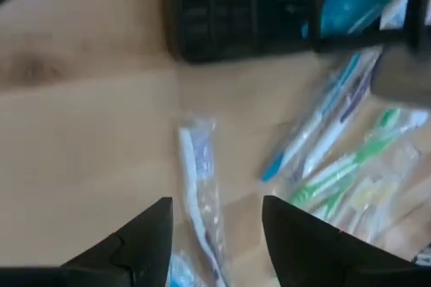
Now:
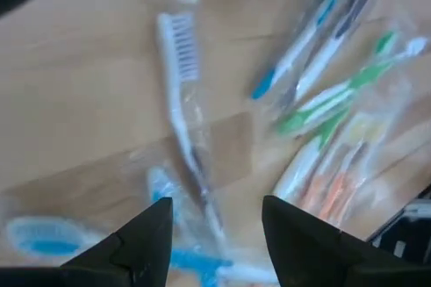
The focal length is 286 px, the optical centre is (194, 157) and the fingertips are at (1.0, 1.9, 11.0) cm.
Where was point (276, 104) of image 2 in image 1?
[285, 183]
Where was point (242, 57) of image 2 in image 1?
[254, 145]
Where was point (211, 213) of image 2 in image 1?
out of view
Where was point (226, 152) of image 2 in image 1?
[237, 228]
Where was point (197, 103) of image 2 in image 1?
[211, 192]
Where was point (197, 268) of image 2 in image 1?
out of view
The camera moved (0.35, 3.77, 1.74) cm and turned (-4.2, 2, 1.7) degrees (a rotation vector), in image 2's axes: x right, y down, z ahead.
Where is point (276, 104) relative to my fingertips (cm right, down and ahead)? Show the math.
Match in image 1: (285, 183)
Lens distortion: small
With the camera's turn undone = (285, 183) rotated by (4.2, -2, -1.7) degrees = (274, 159)
Shift in y = 159 - 104 = 55 px
Pixels from centre = 159 - 157 = 2 px
Depth = (focal length * move down - pixels from centre * move ahead) / shift = (286 * 3.77 - 2 * 1.74) / 55 = (1078.22 - 3.48) / 55 = 1074.74 / 55 = 19.5 cm
Right of the camera = (x - centre x) * depth / focal length = (276 - 194) * 19.5 / 286 = 5.6 cm
Down from the camera = (y - centre y) * depth / focal length = (104 - 157) * 19.5 / 286 = -3.6 cm
Offset = (right, down, depth) - fingertips = (5.6, -3.6, 19.5) - (1.0, 1.9, 11.0) = (4.6, -5.5, 8.5) cm
If I closed now, would that point be between the fingertips? no
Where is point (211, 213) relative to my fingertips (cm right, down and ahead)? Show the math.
Match in image 1: out of view, so can't triangulate
Depth by eye ≈ 19.0 cm
Right of the camera = (x - centre x) * depth / focal length = (211 - 194) * 19.0 / 286 = 1.1 cm
Down from the camera = (y - centre y) * depth / focal length = (213 - 157) * 19.0 / 286 = 3.7 cm
Offset = (right, down, depth) - fingertips = (1.1, 3.7, 19.0) - (1.0, 1.9, 11.0) = (0.1, 1.8, 8.0) cm
If I closed now, would that point be between the fingertips? no
